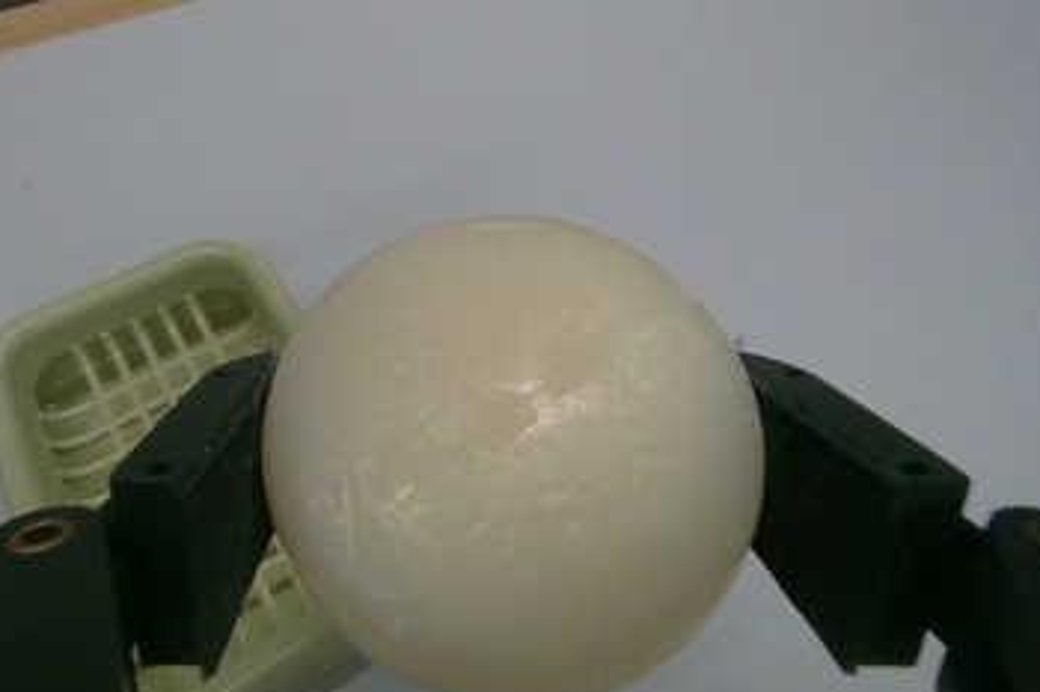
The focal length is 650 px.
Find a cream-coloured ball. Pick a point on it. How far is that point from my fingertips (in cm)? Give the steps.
Where the fingertips would meet: pixel (489, 393), depth ~ 11.2 cm
Cream-coloured ball: pixel (515, 438), depth ~ 7.0 cm
Forward = object depth - fingertip depth = 7.0 - 11.2 = -4.2 cm
Right of the fingertips ~ -0.1 cm
Down from the fingertips ~ 0.2 cm
Distance = sqrt(forward**2 + right**2 + down**2) = sqrt((-4.2)**2 + (-0.1)**2 + 0.2**2) = 4.2 cm
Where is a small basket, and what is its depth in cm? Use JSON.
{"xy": [96, 360], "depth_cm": 19.0}
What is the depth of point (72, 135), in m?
0.261
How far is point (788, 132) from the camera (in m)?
0.276
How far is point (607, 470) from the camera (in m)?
0.069
